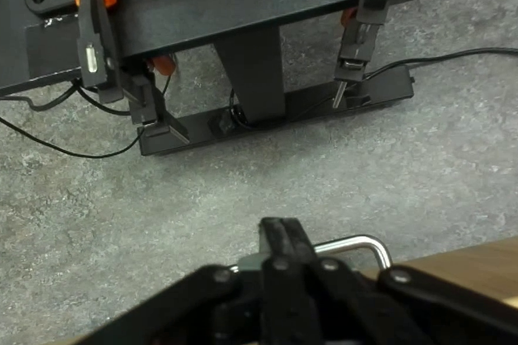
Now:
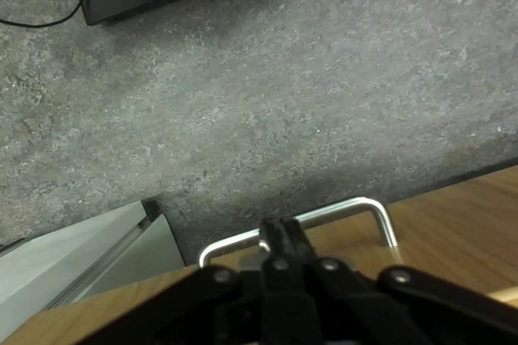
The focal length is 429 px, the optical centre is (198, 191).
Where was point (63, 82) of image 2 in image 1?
[110, 200]
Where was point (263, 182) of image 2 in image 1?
hidden
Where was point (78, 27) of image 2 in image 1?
[131, 153]
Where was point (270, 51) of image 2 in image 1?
[310, 195]
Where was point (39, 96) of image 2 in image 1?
[86, 211]
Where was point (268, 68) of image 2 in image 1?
[307, 210]
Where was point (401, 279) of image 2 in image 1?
on the gripper
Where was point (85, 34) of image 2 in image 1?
[137, 160]
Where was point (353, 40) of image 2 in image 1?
[391, 194]
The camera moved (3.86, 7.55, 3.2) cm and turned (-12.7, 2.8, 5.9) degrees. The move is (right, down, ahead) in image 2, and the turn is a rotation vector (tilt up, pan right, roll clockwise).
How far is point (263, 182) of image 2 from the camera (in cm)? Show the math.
Match in image 1: hidden, so can't triangulate
Estimated depth ≈ 99.3 cm
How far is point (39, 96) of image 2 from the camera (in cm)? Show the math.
Match in image 1: (86, 211)
Lens distortion: small
Corrected for the turn = (86, 211) rotated by (12.7, -2.8, -5.9) degrees = (60, 128)
Parallax in y = 128 - 96 = 32 px
Pixels from centre = 128 - 191 = -63 px
Depth = (focal length * move down - pixels from centre * move ahead) / parallax = (429 * 7.55 - (-63) * 3.2) / 32 = (3238.95 - (-201.6)) / 32 = 3440.55 / 32 = 107.5 cm
